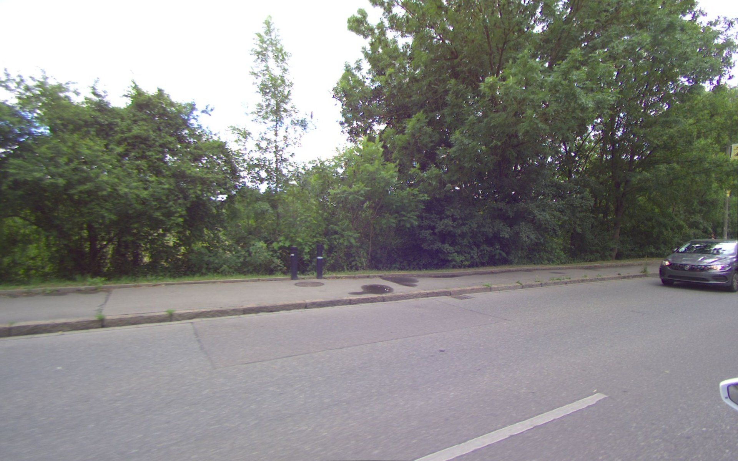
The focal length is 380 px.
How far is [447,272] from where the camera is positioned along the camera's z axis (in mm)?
12264

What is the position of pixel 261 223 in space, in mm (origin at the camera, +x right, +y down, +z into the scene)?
(-3317, -285, 11357)

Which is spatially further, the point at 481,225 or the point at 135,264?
the point at 481,225

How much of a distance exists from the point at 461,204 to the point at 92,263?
1227 cm

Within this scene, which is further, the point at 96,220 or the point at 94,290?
the point at 96,220

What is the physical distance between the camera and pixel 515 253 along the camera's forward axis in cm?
1587

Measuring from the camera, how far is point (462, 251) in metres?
14.2

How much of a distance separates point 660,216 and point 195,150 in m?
26.1

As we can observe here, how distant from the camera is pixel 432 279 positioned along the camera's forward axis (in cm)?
1026

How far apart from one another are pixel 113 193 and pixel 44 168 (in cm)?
144

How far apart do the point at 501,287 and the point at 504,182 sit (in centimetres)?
829

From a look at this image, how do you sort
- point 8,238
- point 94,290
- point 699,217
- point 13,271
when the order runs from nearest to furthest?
1. point 94,290
2. point 13,271
3. point 8,238
4. point 699,217

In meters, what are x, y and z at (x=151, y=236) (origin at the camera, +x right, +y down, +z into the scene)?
(-5.44, 0.08, 9.36)

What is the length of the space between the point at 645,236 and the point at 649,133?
1006 cm

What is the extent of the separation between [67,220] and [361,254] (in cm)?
754

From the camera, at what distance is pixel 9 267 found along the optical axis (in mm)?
9312

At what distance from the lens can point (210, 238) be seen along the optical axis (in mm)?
10375

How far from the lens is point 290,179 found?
13.0m

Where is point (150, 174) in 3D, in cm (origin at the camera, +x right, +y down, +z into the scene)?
(-513, -130, 879)

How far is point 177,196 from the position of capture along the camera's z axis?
28.3ft

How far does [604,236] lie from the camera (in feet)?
72.0

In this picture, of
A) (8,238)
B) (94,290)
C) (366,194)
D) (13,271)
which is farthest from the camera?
(366,194)

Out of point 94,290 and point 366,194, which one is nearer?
point 94,290
